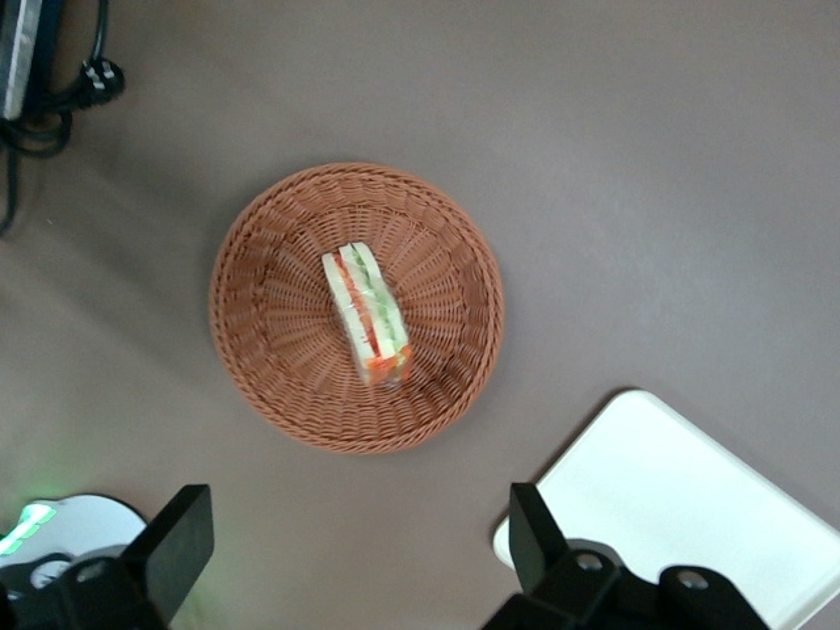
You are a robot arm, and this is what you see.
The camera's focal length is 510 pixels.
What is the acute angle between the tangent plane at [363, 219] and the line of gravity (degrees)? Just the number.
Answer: 88
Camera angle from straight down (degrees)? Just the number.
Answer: 12
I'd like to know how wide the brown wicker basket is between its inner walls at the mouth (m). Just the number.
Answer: 0.274
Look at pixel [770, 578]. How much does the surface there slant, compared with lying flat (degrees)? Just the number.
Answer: 0
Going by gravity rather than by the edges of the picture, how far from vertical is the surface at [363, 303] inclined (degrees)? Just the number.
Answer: 37
